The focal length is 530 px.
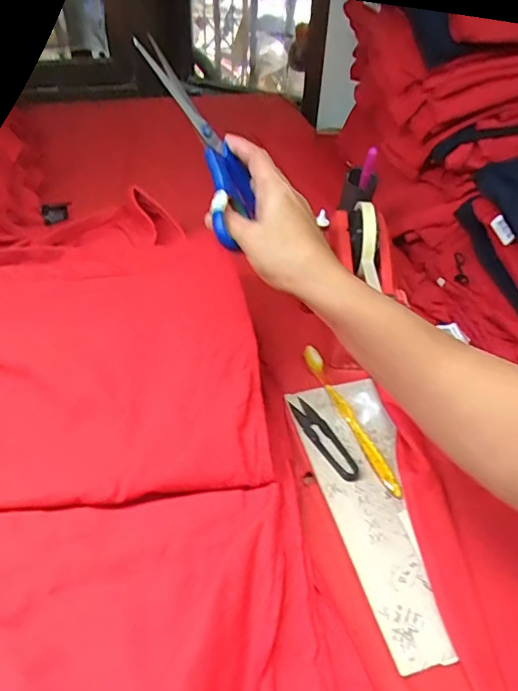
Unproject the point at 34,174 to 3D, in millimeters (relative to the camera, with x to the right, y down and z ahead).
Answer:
(-313, -238, 740)

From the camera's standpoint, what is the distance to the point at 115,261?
1.884ft

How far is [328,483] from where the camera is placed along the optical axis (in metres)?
0.472

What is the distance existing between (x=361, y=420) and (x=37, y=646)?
326 millimetres

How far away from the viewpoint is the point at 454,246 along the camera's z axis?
2.140 ft

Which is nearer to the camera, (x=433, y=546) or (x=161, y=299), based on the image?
(x=433, y=546)

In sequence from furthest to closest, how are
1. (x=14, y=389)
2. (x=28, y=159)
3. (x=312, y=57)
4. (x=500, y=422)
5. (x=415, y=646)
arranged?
1. (x=312, y=57)
2. (x=28, y=159)
3. (x=14, y=389)
4. (x=415, y=646)
5. (x=500, y=422)

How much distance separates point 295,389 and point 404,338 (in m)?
0.201

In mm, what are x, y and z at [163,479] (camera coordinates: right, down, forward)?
(-78, 109, 434)

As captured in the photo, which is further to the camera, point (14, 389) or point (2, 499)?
point (14, 389)

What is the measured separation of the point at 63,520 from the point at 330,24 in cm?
99.9

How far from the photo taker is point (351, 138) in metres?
0.881

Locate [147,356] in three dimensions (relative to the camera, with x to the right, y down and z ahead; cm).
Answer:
(-10.5, 1.0, 49.9)

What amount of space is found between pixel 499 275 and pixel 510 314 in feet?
0.153

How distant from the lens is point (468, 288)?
0.625 m

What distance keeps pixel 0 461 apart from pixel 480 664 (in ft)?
1.293

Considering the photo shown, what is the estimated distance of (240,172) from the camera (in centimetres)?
43.4

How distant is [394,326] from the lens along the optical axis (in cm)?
36.1

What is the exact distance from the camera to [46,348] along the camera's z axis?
0.502m

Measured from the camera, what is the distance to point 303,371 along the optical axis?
0.555 metres

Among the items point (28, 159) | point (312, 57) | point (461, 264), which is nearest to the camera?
point (461, 264)

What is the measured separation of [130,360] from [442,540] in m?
0.310

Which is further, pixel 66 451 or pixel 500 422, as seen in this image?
pixel 66 451
